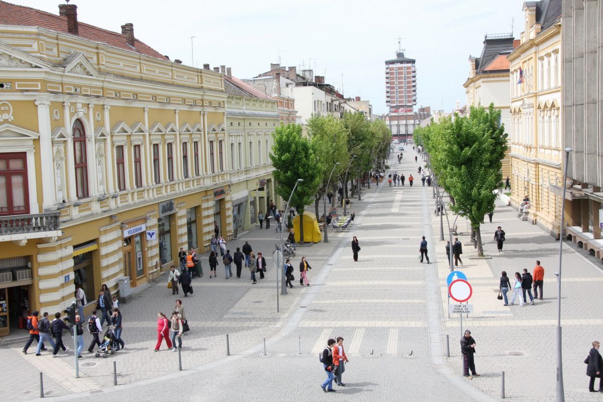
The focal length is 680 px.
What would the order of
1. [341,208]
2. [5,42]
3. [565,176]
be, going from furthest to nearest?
[341,208] > [5,42] > [565,176]

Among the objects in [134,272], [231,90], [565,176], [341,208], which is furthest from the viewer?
[341,208]

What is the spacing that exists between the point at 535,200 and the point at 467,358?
32689mm

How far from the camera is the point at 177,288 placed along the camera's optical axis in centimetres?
2988

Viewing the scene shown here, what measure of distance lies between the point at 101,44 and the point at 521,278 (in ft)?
61.7

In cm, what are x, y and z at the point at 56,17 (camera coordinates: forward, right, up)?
(3145, -1125, 844)

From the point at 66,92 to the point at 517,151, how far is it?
135 ft

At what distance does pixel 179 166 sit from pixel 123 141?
6688 mm

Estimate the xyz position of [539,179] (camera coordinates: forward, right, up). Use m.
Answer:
(46.69, 16.26, 1.46)

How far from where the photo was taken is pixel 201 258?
38.6m

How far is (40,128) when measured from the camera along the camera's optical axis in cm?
2297

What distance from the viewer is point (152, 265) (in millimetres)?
32438

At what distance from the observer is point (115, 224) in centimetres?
2817

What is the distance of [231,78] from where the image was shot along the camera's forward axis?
63500 mm

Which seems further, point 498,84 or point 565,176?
point 498,84

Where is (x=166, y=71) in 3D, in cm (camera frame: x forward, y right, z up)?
(3512, -692, 666)

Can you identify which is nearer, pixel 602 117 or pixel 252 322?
pixel 252 322

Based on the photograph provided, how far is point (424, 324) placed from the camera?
78.2 feet

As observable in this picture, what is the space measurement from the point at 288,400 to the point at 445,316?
10.3 meters

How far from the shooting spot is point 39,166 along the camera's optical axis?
2309 cm

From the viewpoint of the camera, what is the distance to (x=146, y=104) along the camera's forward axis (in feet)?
105

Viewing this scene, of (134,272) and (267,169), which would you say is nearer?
(134,272)

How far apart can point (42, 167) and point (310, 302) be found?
1160cm
